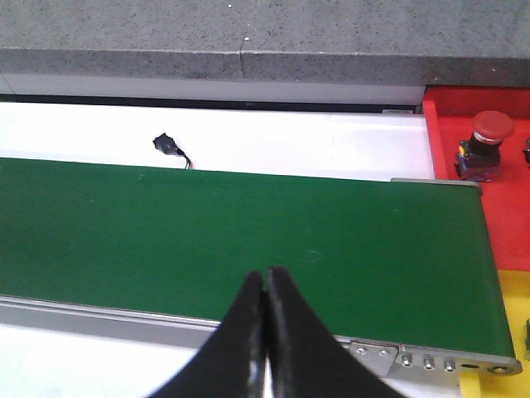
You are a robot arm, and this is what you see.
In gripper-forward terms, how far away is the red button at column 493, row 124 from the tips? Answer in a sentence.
In the pointing direction, the distance still to close between the jaws and the red button at column 493, row 124 is 28.7cm.
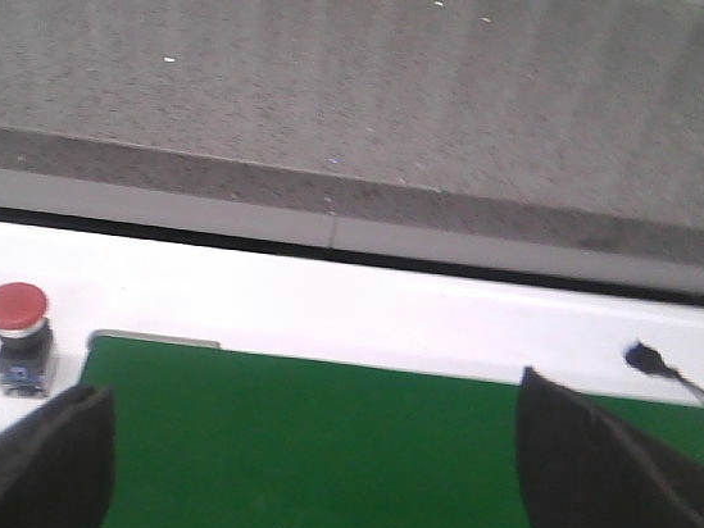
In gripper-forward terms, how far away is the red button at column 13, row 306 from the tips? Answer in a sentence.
In the pointing direction, the distance still to close between the jaws and the red button at column 13, row 306 is 25.9cm.
